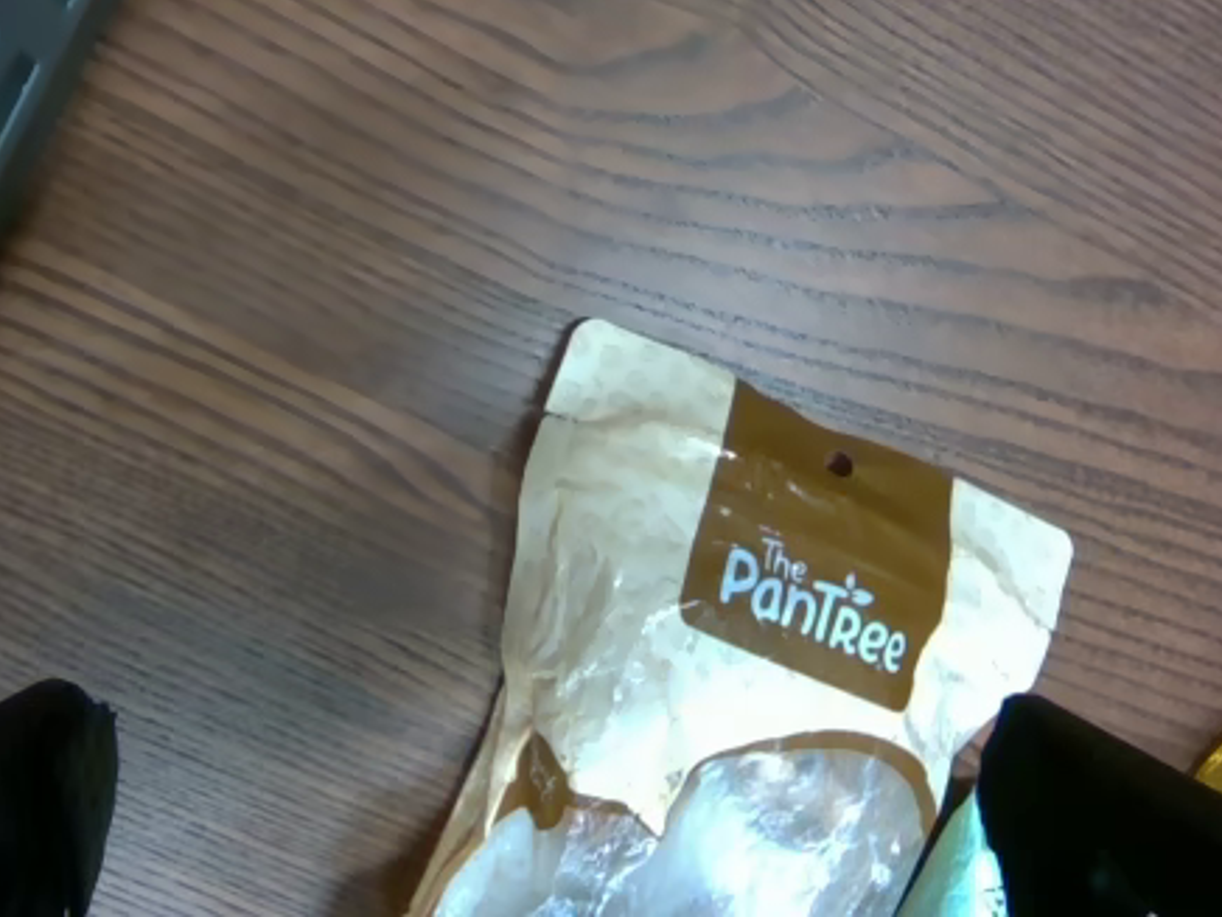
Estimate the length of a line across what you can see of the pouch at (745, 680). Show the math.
Physical span ~ 12.4 cm
Edges: (506, 618), (967, 738)
Span in pixels = sqrt((967 - 506)**2 + (738 - 618)**2) = 476 px
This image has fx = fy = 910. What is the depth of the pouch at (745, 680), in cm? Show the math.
Distance from the camera = focal length * physical span / span in pixels = 910 * 12.4 / 476 = 23.7 cm
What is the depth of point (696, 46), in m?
0.233
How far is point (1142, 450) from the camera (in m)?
0.254
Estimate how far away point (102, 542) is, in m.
0.229
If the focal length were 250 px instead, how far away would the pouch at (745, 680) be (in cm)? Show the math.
Distance from the camera = focal length * physical span / span in pixels = 250 * 12.4 / 476 = 6.5 cm
